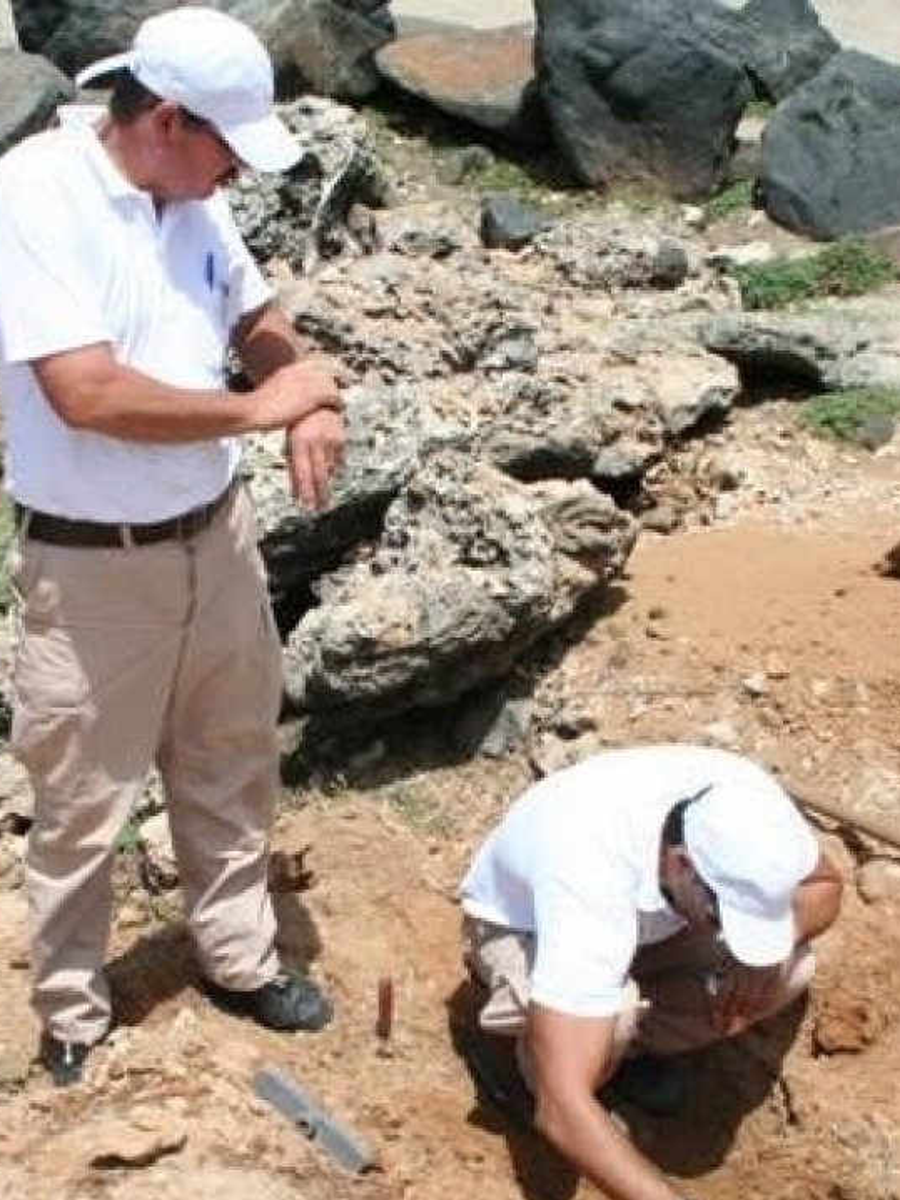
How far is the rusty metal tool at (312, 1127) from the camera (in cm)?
403.5
